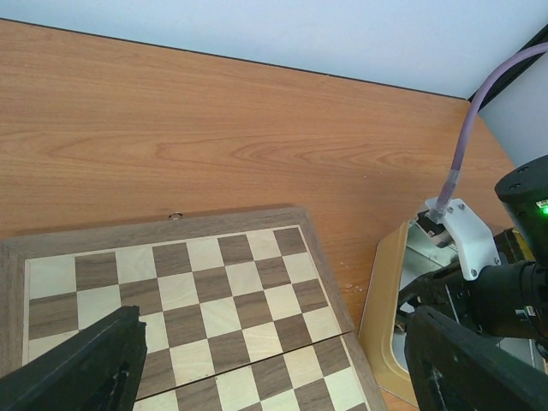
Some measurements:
Could you work out how far sideways the hand has to go to line up with the cream square @ (52,276)?
Answer: 0.175 metres to the left, more or less.
Measured only along the gripper's pointing direction, how far away from the fingertips is the cream square @ (52,276)?
Answer: About 0.140 metres.
